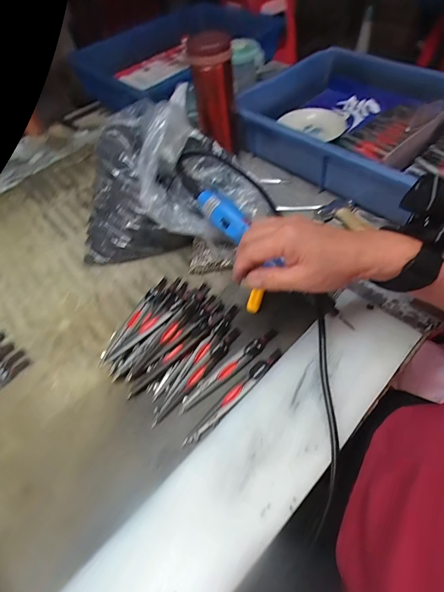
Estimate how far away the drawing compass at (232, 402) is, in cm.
34.3
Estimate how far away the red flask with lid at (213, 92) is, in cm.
53.3
